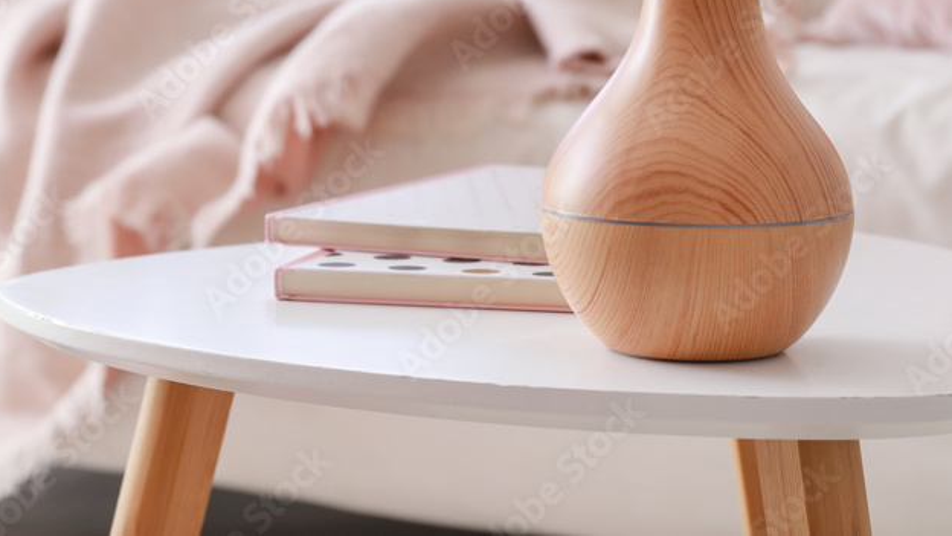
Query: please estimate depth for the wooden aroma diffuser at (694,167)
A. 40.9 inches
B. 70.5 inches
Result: A
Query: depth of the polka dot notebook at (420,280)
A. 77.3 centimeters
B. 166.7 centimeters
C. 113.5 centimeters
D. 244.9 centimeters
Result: C
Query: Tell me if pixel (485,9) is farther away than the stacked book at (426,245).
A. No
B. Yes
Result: B
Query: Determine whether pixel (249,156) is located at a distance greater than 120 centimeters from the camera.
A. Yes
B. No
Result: A
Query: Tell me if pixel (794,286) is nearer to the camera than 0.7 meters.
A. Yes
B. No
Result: B
